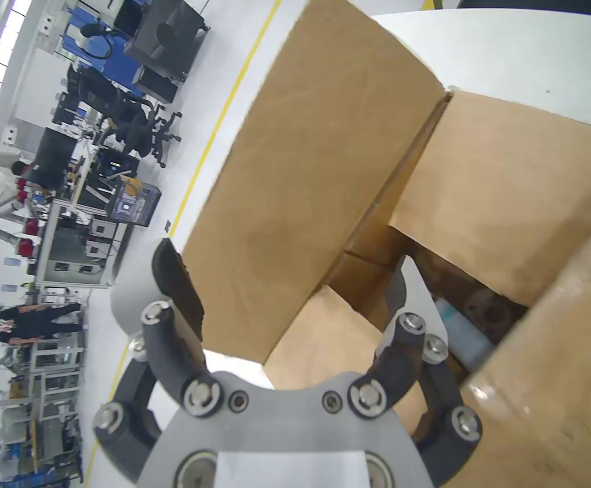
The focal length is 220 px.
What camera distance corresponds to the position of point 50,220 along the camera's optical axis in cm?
241.5

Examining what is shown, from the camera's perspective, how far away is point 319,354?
0.625ft

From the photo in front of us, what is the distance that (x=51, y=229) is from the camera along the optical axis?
2.459 meters

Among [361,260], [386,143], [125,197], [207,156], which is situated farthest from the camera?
[125,197]

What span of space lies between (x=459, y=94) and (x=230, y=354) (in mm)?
309

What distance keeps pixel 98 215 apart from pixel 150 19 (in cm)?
245.8

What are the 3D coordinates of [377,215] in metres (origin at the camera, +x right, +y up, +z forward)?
(0.083, 0.029, 0.203)

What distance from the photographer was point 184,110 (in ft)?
8.742

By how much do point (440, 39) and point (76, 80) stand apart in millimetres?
3104

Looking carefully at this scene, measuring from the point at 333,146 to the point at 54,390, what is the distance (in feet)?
18.367

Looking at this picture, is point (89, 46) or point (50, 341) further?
point (50, 341)

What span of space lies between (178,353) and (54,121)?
6.086m

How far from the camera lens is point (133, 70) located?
3.260 metres

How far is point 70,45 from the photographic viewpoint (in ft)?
8.935

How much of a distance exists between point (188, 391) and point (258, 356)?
0.190 metres

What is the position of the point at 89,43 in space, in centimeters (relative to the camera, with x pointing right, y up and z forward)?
(-253.6, 261.1, 248.9)

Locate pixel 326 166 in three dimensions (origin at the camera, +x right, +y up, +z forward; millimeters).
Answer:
(31, 66, 179)

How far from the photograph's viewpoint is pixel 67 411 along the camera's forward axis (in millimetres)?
3482

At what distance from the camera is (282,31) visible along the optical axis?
5.587 ft

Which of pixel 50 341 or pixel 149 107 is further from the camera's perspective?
pixel 50 341

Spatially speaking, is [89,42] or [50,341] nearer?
[89,42]

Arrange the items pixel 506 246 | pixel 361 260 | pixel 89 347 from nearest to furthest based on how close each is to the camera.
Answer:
pixel 506 246
pixel 361 260
pixel 89 347

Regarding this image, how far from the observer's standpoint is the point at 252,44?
76.83 inches
